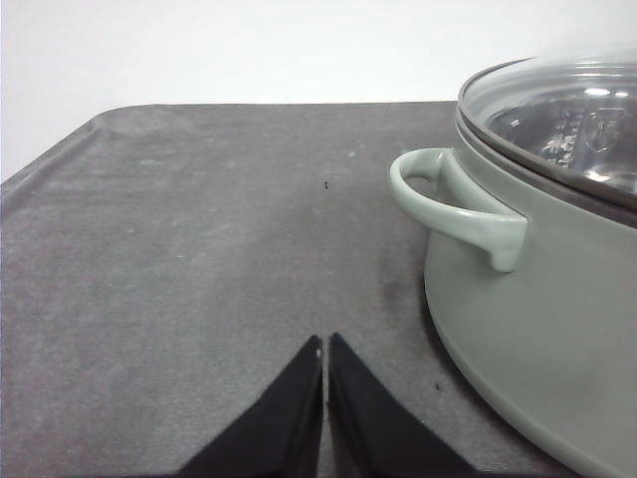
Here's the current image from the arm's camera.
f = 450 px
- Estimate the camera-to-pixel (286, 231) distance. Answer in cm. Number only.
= 40.2
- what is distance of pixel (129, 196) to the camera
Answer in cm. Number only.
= 46.4
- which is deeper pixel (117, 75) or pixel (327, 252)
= pixel (117, 75)
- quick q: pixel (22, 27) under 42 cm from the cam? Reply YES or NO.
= NO.
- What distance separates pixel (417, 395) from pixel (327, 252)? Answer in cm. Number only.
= 15.1
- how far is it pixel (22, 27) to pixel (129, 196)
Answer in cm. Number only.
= 41.1
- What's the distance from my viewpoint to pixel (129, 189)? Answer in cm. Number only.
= 47.8
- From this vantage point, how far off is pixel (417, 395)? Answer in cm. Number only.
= 25.4
